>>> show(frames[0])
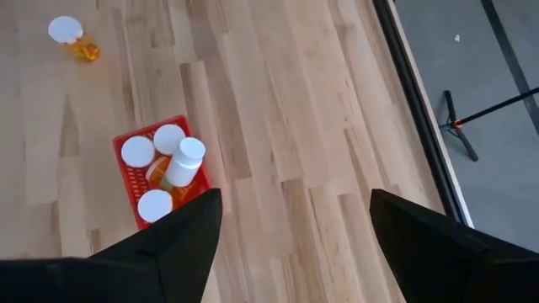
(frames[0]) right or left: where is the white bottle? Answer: Left
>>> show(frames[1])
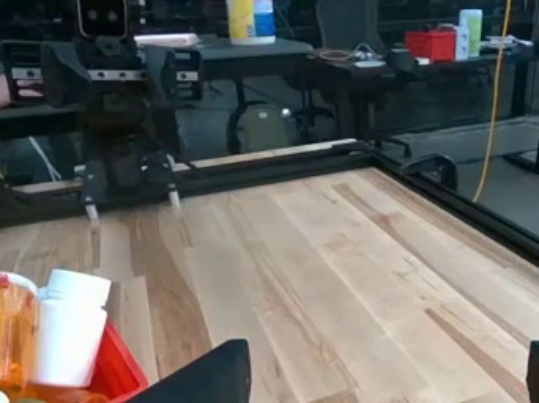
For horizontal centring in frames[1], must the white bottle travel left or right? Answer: Right
